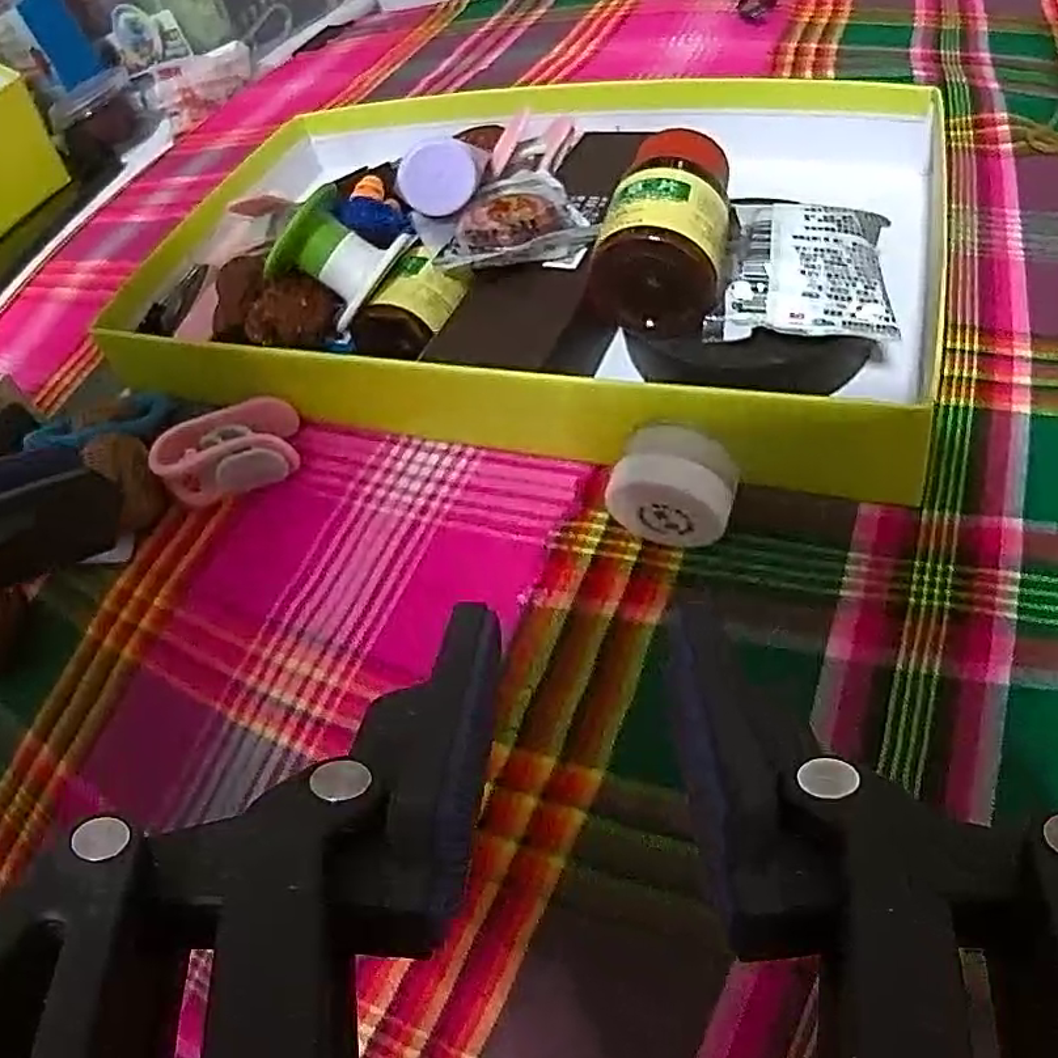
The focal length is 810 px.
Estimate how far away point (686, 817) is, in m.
0.140
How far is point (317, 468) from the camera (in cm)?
22.8
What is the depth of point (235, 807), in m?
0.158
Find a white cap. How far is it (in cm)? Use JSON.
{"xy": [673, 489], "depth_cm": 16.6}
